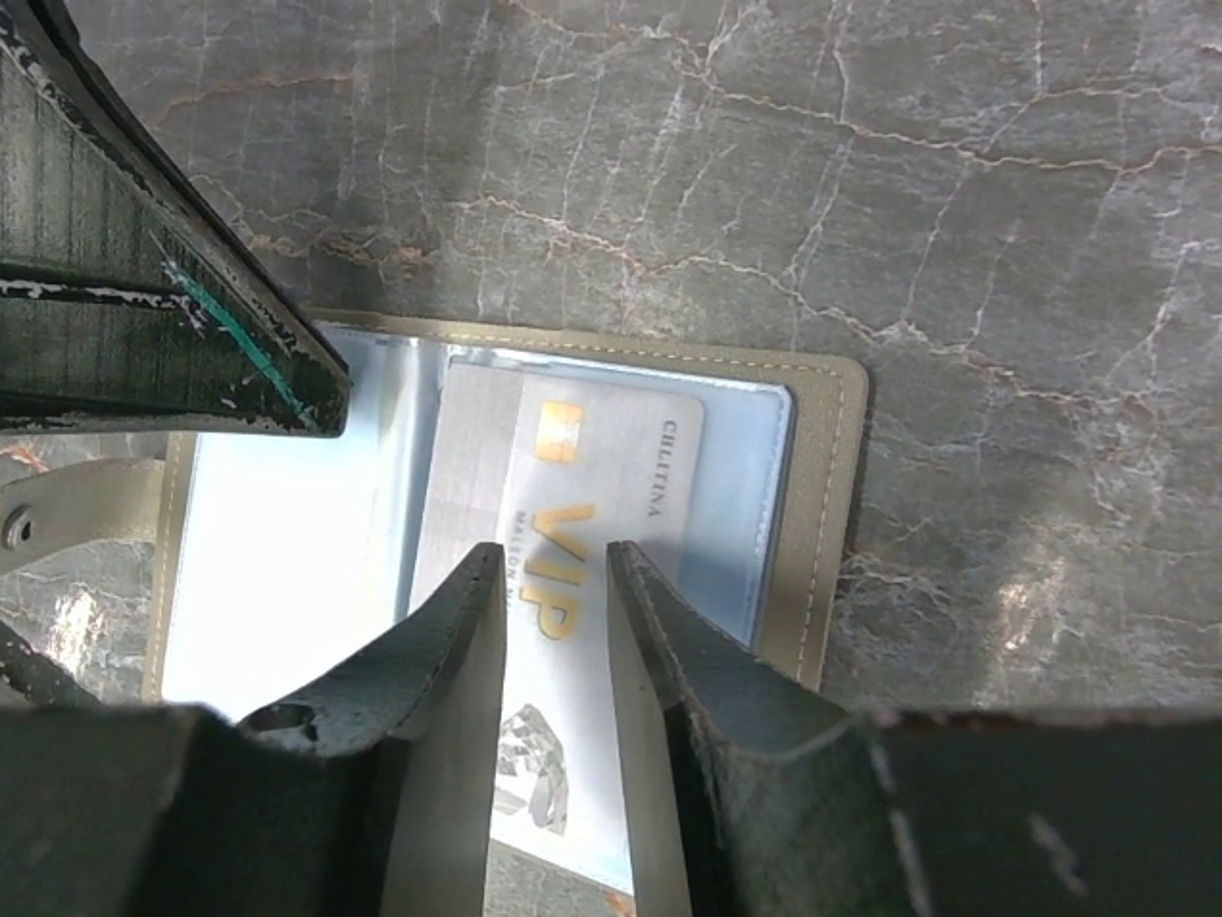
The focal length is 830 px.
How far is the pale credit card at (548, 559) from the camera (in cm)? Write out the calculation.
Real span: about 9.1 cm
Opposite edges: (504, 840), (577, 381)
Span in pixels = sqrt((577 - 504)^2 + (840 - 381)^2) = 465 px
Distance from the camera = focal length * real span / span in pixels = 830 * 9.1 / 465 = 16.2 cm
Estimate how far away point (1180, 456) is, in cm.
12.6
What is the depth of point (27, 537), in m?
0.184
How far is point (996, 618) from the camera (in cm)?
13.6
